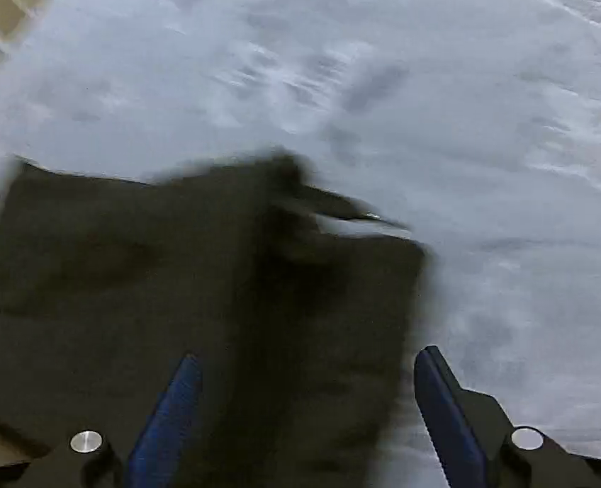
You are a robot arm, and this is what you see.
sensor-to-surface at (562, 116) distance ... 20.5 centimetres
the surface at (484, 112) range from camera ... 22.4 centimetres
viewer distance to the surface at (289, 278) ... 20.1 centimetres
